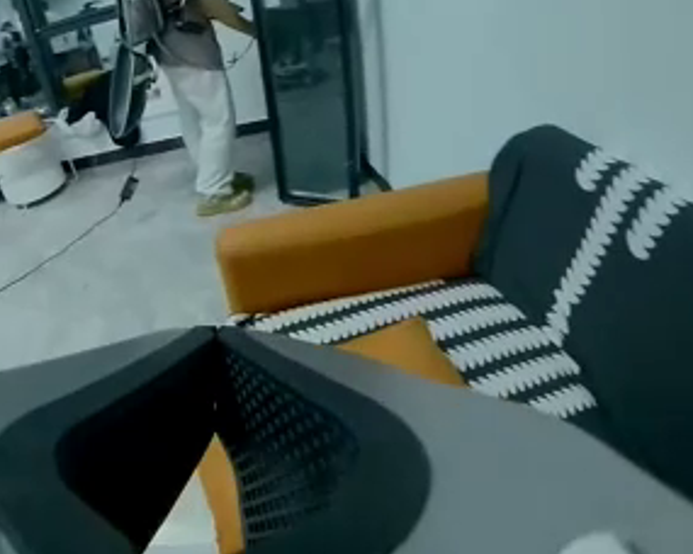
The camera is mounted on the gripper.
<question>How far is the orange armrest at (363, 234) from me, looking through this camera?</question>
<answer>The depth is 70.4 centimeters.</answer>
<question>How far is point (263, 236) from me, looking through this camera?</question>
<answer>The depth is 66.4 centimeters.</answer>
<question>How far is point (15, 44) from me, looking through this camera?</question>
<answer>The depth is 165.1 centimeters.</answer>
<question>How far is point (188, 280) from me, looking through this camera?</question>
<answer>The depth is 138.5 centimeters.</answer>
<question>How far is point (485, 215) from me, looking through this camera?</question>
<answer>The depth is 76.7 centimeters.</answer>
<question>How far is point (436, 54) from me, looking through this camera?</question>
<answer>The depth is 96.4 centimeters.</answer>
